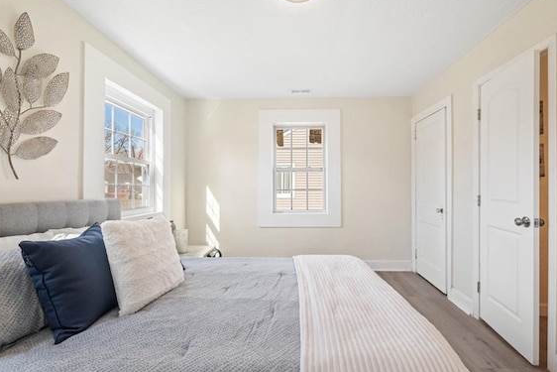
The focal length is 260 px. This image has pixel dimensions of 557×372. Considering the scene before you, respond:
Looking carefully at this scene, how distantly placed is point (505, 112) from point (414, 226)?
181 centimetres

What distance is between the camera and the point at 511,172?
1.73m

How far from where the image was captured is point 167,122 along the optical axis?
3.05 m

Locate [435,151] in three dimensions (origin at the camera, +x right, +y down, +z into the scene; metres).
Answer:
(1.77, -0.39, 2.79)

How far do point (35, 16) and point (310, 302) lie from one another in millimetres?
2234

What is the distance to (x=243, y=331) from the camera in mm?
974

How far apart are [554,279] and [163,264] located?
226 cm

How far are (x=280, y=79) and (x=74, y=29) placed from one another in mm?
1751

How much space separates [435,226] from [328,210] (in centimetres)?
127

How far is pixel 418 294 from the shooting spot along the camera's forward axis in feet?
8.62

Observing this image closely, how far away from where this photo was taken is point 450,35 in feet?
6.54

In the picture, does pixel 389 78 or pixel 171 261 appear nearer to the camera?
pixel 171 261

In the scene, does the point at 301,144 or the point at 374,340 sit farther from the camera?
the point at 301,144

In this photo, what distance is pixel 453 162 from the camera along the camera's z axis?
8.16ft

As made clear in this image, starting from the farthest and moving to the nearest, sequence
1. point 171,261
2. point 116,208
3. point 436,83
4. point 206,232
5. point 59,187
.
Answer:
1. point 206,232
2. point 436,83
3. point 116,208
4. point 59,187
5. point 171,261

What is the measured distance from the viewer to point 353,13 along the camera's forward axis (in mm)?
1762

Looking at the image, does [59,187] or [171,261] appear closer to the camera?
[171,261]

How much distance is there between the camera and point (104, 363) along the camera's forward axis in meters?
0.81

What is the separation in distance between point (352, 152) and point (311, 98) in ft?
2.97

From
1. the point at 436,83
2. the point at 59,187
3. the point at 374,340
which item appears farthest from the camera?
the point at 436,83

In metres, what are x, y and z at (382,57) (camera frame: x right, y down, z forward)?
(0.97, -1.20, 2.34)

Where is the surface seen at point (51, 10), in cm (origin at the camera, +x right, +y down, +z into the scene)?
(-141, -110, 170)

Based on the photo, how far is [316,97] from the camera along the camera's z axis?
3.41m
